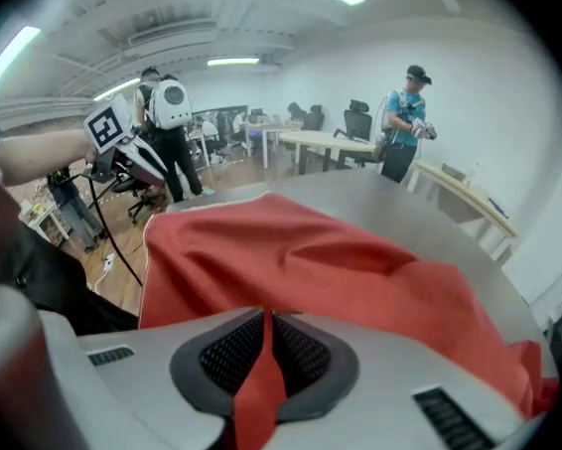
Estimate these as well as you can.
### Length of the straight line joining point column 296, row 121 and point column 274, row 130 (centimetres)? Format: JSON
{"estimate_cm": 66.1}

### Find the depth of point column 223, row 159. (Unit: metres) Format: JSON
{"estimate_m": 3.472}

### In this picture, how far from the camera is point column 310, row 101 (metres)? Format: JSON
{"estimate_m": 2.924}

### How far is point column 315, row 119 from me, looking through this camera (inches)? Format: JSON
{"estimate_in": 111.5}

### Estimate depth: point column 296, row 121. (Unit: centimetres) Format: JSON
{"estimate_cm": 267.2}

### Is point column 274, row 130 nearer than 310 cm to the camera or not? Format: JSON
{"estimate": true}

